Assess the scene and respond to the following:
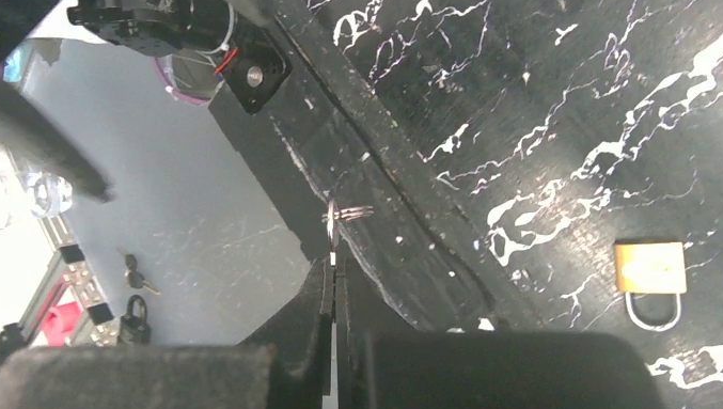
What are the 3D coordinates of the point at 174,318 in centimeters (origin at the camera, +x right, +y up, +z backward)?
(-24.2, -14.8, -58.7)

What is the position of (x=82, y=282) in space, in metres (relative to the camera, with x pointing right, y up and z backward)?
(-0.436, -0.122, -0.701)

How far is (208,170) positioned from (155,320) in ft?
0.803

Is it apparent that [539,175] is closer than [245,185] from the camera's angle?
Yes

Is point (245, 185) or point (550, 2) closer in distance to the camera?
point (550, 2)

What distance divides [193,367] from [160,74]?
1.896 feet

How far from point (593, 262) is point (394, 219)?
6.02 inches

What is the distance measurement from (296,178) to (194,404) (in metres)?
0.418

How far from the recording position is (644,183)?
29.5 cm

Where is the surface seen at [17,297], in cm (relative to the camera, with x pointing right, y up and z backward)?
(-65.6, -17.7, -84.7)

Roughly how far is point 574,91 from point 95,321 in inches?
27.04

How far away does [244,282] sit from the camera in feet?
1.655

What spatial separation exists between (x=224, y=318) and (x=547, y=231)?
14.60 inches

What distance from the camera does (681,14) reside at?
0.898 ft

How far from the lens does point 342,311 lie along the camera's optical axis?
3.77 inches

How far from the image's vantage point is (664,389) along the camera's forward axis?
0.994 ft

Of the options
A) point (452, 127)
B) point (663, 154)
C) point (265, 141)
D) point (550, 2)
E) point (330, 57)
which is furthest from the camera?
point (265, 141)

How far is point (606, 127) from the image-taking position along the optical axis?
0.302 metres

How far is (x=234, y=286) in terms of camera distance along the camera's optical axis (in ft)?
1.688

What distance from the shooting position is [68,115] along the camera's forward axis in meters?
0.670

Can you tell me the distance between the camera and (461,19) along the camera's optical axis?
342 mm

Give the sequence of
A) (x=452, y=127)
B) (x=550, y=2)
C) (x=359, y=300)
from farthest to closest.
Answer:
(x=452, y=127)
(x=550, y=2)
(x=359, y=300)

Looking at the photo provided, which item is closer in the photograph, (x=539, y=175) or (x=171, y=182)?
(x=539, y=175)
